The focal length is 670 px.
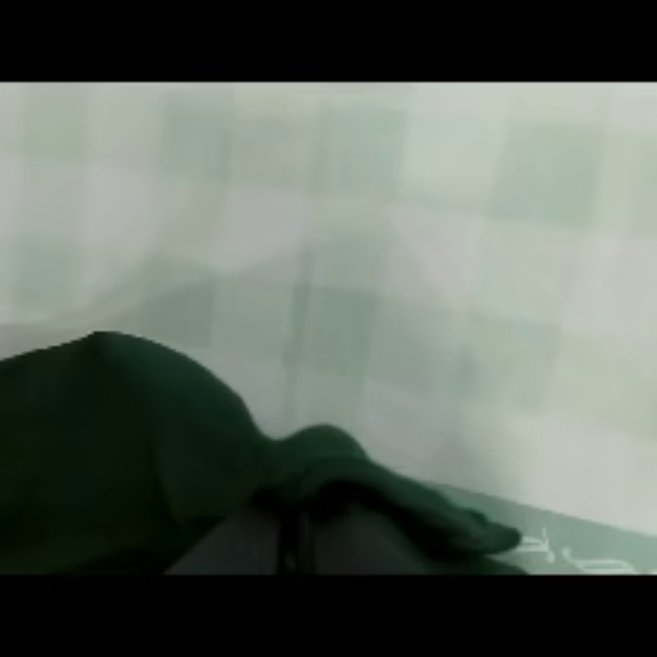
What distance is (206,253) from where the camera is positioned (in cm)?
31.9

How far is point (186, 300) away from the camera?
0.33 meters

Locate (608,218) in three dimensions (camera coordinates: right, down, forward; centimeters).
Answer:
(12.7, -5.8, 26.4)

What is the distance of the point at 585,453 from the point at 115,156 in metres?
0.25

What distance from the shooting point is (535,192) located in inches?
10.66

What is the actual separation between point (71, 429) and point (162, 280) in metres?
0.09

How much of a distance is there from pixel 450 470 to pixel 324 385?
68mm

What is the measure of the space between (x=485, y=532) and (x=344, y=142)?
182 mm

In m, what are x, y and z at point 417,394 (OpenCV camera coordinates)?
(0.059, 0.013, 0.299)

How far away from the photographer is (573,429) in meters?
0.28

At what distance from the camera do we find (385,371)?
302mm

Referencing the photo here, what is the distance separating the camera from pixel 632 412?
0.897 feet

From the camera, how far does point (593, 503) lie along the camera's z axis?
0.28 meters

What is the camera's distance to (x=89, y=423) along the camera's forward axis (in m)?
0.34

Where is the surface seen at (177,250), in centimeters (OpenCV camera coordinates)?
(-5.2, -5.5, 32.3)

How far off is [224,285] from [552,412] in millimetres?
157

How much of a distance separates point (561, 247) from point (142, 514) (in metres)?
0.23

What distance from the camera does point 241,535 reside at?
0.488 feet
